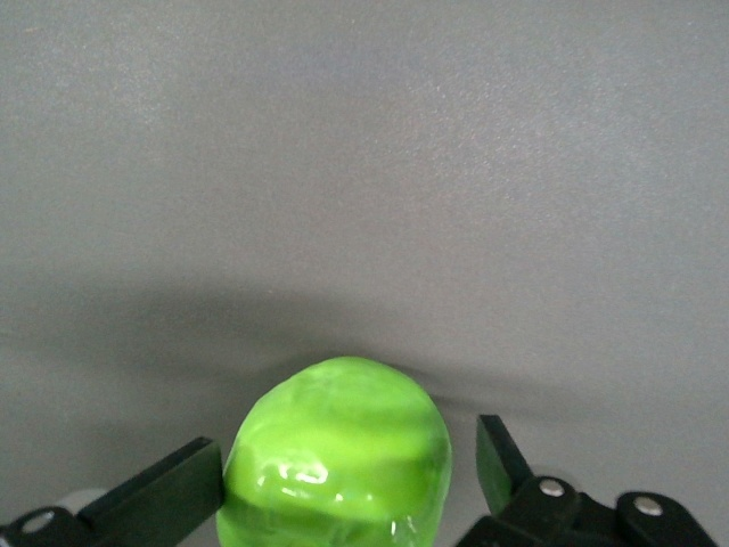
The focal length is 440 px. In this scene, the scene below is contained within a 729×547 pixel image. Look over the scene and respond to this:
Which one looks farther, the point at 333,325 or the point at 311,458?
the point at 333,325

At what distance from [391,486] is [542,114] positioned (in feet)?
0.486

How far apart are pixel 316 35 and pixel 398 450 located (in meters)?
0.154

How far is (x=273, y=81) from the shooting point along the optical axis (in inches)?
6.81

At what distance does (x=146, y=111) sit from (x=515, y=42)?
0.149 metres

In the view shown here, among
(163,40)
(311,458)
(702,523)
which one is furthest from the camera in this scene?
(702,523)

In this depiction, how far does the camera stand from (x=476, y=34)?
172 millimetres

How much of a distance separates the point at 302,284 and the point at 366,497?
8.6 centimetres

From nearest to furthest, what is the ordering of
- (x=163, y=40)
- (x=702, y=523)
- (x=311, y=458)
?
(x=311, y=458), (x=163, y=40), (x=702, y=523)

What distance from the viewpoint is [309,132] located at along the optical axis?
0.175 metres

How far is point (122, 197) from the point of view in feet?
0.581

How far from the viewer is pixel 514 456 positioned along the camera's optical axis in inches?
4.71

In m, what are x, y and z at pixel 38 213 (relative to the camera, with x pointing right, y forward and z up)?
(-0.134, 0.178, 0.025)

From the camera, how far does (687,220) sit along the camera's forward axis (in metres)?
0.180

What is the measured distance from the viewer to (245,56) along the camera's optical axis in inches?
6.78

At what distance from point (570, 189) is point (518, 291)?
46mm

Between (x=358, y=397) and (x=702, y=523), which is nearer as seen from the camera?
(x=358, y=397)

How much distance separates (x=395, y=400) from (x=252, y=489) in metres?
0.051

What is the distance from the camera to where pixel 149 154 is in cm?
17.6

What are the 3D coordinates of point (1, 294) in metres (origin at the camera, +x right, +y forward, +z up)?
(-0.151, 0.181, -0.008)

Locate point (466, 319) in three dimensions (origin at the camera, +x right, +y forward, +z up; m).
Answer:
(0.041, 0.183, -0.018)

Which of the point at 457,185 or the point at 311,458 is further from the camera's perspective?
the point at 457,185

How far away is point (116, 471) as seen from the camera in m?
0.188
